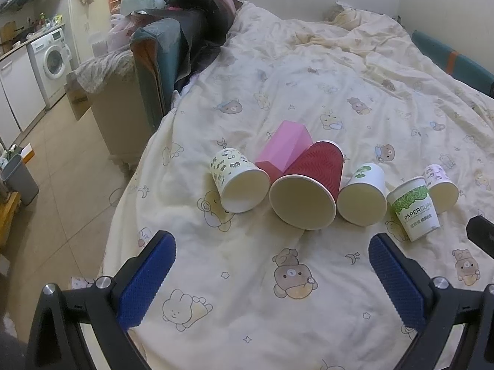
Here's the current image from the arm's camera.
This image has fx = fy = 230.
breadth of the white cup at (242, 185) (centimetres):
6.1
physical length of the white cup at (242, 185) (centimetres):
8.9
